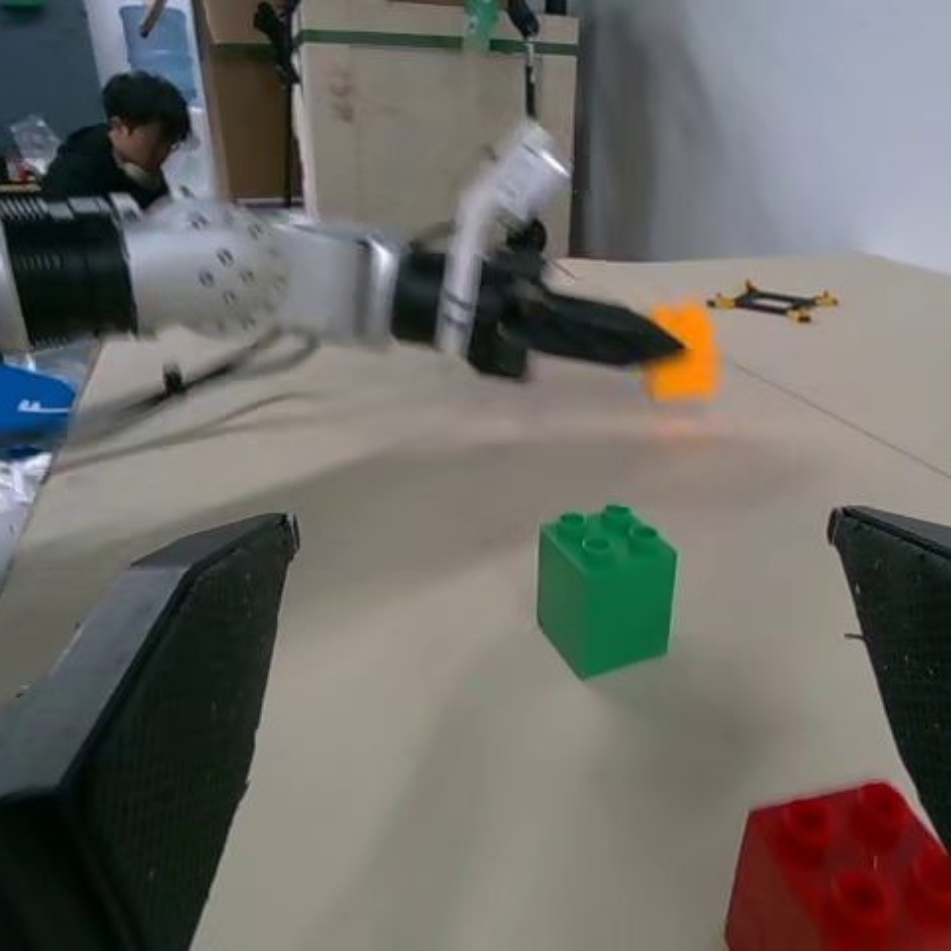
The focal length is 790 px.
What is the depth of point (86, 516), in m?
0.32
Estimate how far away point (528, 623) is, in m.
0.27
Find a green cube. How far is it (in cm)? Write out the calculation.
Location: (607, 565)
Opposite edges: (607, 506), (607, 670)
Size in pixels = 670 - 506 = 164 px
Physical size ≈ 5.1 cm
Depth = focal length * physical size / size in pixels = 790 * 5.1 / 164 = 24.6 cm
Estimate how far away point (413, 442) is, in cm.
38.8
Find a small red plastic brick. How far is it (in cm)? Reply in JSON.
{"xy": [841, 870], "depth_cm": 13.5}
